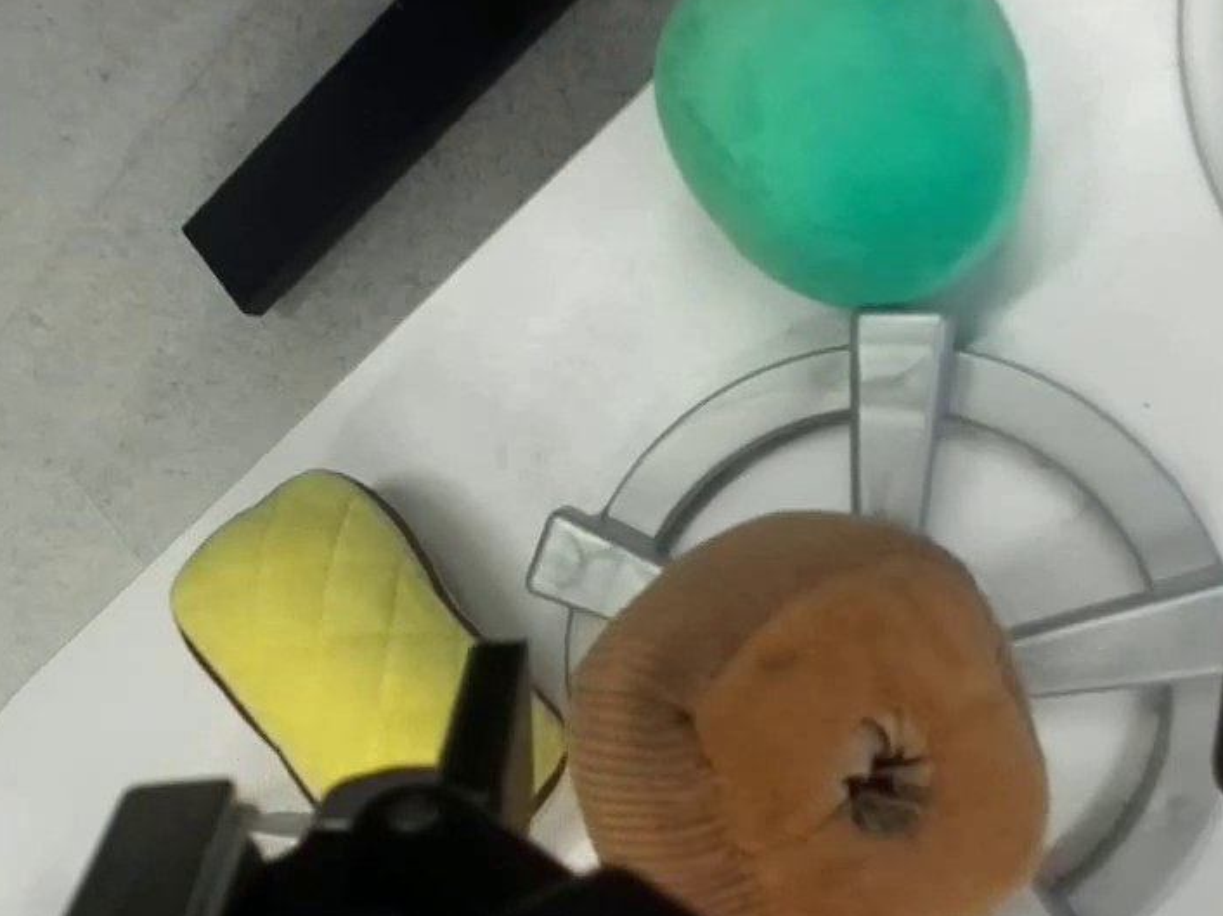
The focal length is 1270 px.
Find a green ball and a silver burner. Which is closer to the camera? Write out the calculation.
Green ball: pixel (842, 103), depth ≈ 19.7 cm
Silver burner: pixel (889, 383), depth ≈ 23.4 cm
Depths: 19.7 < 23.4
Closer: green ball
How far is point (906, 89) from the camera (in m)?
0.196
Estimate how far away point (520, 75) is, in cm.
73.3
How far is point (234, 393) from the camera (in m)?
0.819
